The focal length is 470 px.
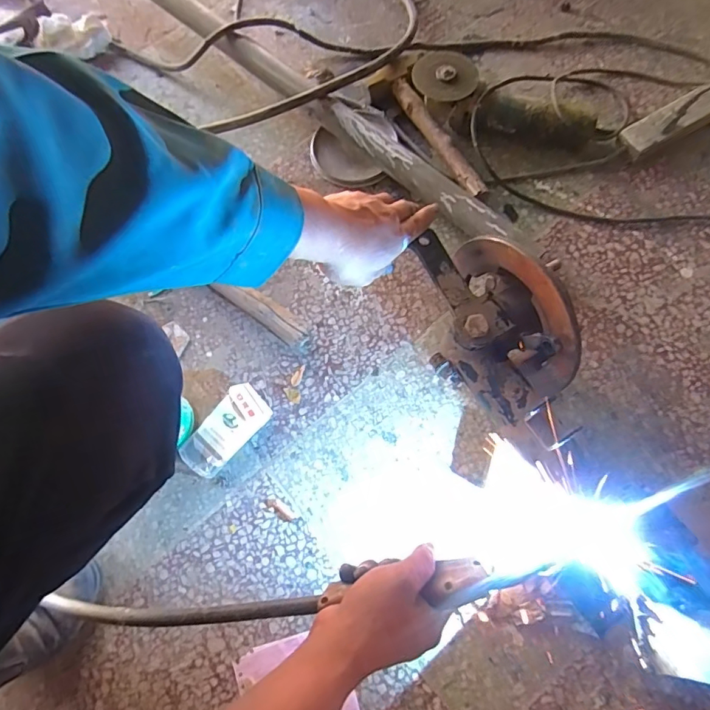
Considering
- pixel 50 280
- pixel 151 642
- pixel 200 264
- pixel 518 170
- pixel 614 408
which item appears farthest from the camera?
pixel 518 170

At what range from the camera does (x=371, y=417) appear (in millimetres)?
644

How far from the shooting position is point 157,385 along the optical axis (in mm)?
370

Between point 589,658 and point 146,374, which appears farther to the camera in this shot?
point 589,658

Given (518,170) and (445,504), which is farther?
(518,170)

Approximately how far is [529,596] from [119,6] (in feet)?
4.209

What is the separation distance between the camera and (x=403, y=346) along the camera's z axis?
0.678 metres

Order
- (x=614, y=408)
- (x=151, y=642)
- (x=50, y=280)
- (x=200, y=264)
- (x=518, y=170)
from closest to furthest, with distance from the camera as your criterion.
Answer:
(x=50, y=280)
(x=200, y=264)
(x=151, y=642)
(x=614, y=408)
(x=518, y=170)

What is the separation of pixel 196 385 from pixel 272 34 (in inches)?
27.43

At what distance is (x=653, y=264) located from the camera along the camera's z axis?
70.3 centimetres

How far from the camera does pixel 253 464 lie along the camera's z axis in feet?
2.073

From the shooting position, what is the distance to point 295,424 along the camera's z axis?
0.646 meters

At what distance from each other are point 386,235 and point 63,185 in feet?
0.966

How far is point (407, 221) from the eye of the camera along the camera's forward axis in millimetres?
515

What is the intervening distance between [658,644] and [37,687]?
2.189 ft

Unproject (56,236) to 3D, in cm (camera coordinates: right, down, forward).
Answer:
(-15.7, -6.2, 24.7)

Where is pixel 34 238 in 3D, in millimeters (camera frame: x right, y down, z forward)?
(-166, -60, 242)

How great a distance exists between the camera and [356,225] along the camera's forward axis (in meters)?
0.445

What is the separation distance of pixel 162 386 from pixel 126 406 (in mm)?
33

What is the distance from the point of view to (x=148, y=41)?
0.950 m

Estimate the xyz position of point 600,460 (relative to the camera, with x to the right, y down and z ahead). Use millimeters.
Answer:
(317, 136, 605)

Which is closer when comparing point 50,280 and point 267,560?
point 50,280

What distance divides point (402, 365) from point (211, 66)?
687 millimetres
